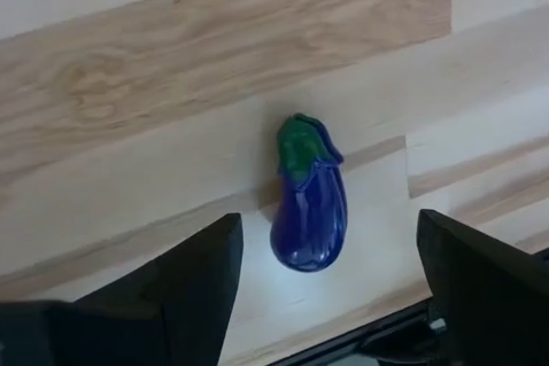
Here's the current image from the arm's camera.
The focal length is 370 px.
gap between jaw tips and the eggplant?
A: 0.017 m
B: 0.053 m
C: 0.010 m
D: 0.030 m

B

